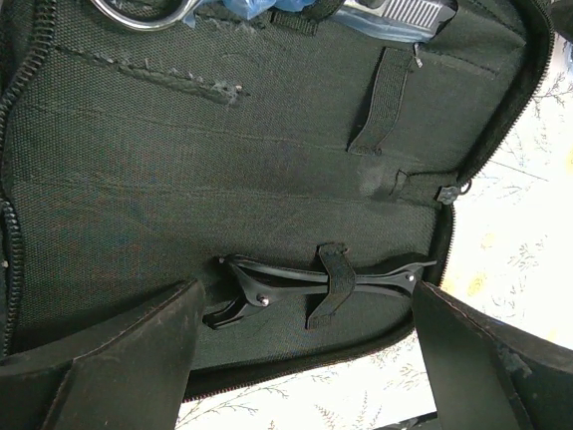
To move the black pouch @ (275, 164) onto the spot of the scissors @ (138, 25) by the shortest path, which way does it go in the image, left or right?
Answer: left
Which of the scissors @ (138, 25) or the black pouch @ (275, 164) survives longer if the picture is cropped downward from its top?
Answer: the black pouch
To put a marker next to the scissors @ (138, 25) on the side farthest from the black pouch @ (275, 164), should it go on the right or left of the scissors @ (138, 25) in the photo?
Answer: left
